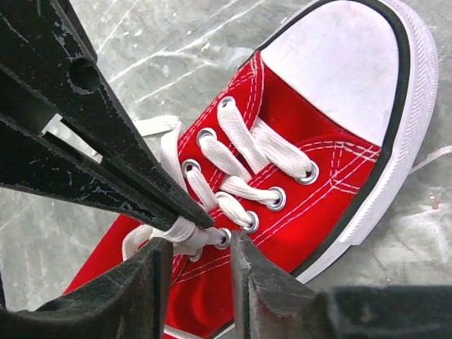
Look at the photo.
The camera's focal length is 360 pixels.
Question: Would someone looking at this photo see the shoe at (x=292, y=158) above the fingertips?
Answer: yes

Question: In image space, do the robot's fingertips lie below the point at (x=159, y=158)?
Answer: yes

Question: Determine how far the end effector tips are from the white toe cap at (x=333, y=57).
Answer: around 0.088m

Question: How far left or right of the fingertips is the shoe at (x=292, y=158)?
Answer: 0.036m right

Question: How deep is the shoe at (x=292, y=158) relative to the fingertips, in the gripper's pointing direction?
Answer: around 0.019m

